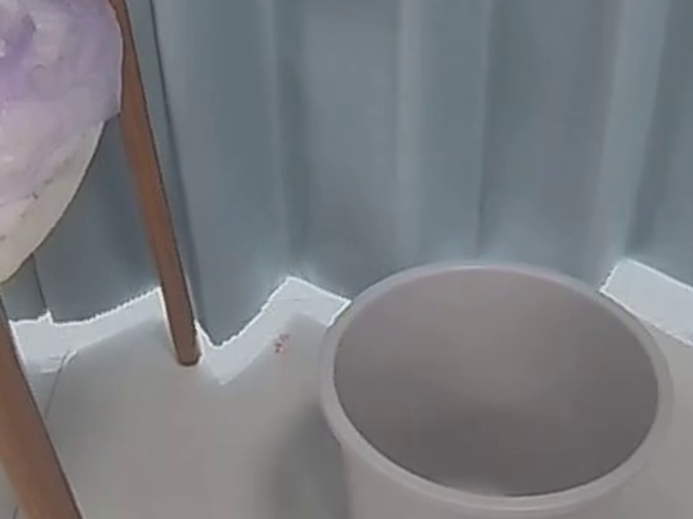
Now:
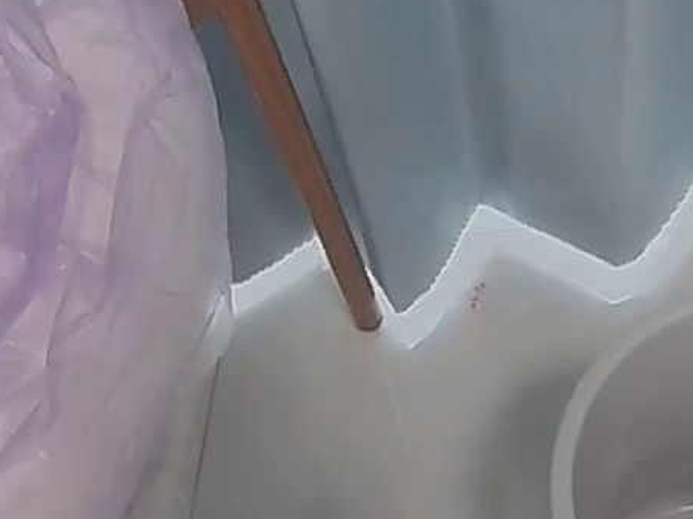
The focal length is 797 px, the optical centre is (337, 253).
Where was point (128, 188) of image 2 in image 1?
[68, 48]
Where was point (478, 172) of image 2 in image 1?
[289, 242]
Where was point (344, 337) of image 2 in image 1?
[167, 369]
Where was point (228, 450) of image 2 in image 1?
[56, 450]
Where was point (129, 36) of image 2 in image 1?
[68, 20]
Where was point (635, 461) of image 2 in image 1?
[395, 421]
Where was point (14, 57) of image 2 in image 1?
out of view
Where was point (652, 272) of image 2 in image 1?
hidden
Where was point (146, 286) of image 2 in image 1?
[78, 78]
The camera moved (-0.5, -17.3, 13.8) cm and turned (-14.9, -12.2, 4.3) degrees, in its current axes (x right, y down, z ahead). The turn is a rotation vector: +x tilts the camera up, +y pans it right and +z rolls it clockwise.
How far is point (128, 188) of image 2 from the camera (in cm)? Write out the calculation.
Match in image 1: (68, 48)
Lens distortion: too large to triangulate
Depth by eye ≈ 22.5 cm
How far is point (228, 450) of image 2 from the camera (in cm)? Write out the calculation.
Match in image 1: (56, 450)
Lens distortion: too large to triangulate
Depth by eye ≈ 69.9 cm
